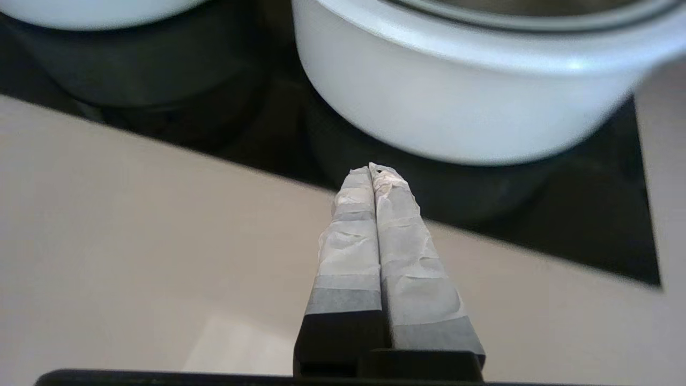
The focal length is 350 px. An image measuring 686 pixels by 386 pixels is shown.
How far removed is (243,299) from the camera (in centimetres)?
26.5

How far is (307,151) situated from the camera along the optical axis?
33.5 centimetres

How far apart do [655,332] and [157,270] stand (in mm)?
379

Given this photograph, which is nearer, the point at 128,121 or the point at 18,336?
the point at 18,336

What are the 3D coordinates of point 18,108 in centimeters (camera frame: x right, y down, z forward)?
(-35.1, -9.2, 36.7)

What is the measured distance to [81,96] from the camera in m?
0.359

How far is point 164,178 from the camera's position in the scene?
32.2 centimetres

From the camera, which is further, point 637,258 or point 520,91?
point 637,258

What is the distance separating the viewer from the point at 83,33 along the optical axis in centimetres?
37.8

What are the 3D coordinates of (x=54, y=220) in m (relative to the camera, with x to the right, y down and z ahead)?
(-0.257, 0.023, 0.302)

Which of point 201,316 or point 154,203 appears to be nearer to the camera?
point 201,316

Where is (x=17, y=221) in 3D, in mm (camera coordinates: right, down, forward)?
(-288, 24, 301)

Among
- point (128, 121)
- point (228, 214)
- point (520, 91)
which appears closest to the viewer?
point (520, 91)

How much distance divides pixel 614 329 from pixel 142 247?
1.222ft

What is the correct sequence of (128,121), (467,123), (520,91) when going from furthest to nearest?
(128,121), (467,123), (520,91)

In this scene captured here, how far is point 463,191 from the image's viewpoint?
309 millimetres

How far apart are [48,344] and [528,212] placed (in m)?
0.391

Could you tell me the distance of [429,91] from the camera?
25.0 centimetres

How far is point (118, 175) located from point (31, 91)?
5.97 inches

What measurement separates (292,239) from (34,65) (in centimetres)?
35.4

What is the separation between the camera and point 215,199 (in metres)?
0.310

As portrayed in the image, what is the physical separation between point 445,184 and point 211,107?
251 millimetres

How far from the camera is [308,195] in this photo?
0.311m
